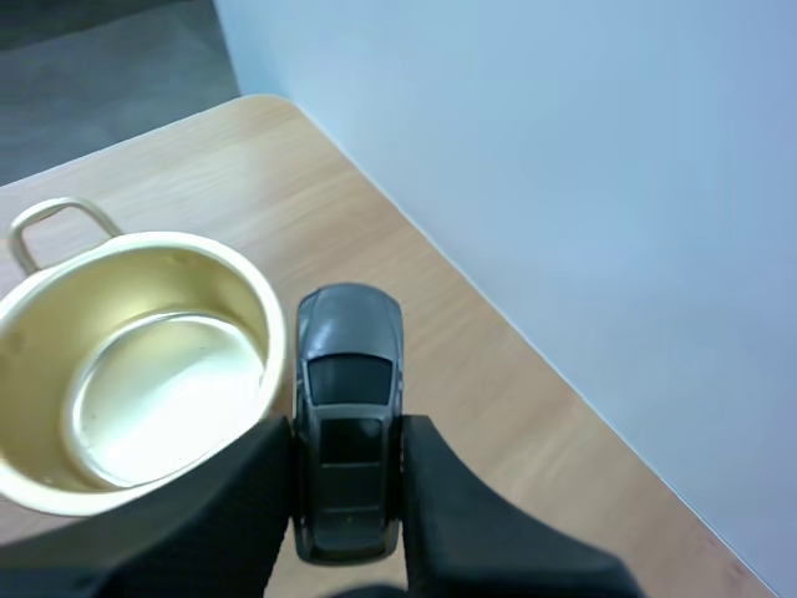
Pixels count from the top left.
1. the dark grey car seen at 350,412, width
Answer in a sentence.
The dark grey car seen at 350,412 is roughly 2.4 cm across.
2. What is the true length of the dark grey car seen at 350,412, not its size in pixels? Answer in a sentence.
The real-world length of the dark grey car seen at 350,412 comes to approximately 6.6 cm.
